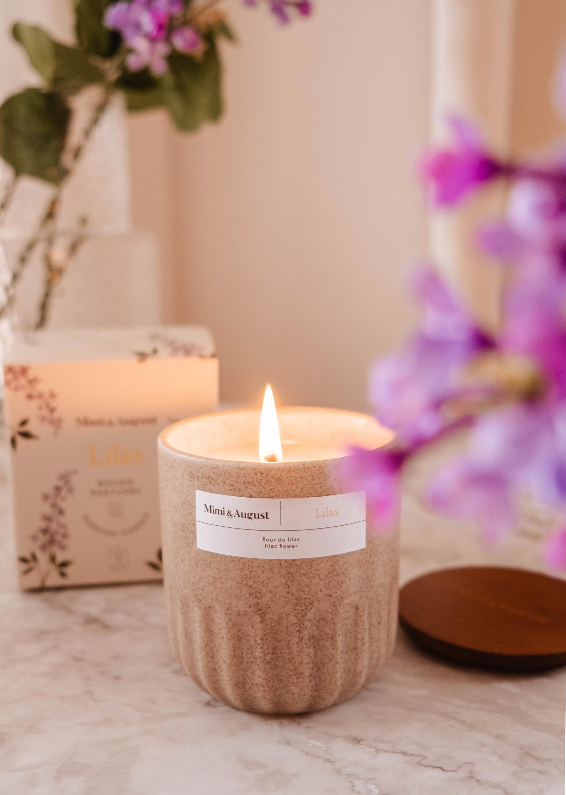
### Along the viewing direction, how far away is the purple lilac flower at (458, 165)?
25.6 centimeters.

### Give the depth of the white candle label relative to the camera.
42.9 centimeters.

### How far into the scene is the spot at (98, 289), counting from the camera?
71.7 centimeters.

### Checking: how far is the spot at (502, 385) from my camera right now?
25.7 centimeters.

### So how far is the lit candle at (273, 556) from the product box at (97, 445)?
17.3 centimeters.

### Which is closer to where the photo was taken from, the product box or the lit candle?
The lit candle.

